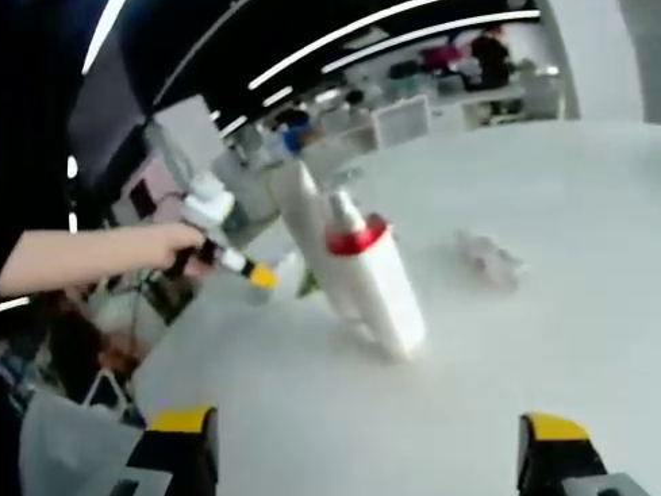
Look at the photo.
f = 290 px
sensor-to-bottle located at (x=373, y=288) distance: 8 in
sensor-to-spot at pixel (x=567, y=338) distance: 7 in
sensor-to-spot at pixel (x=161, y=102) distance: 145 in
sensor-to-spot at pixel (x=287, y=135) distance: 118 in
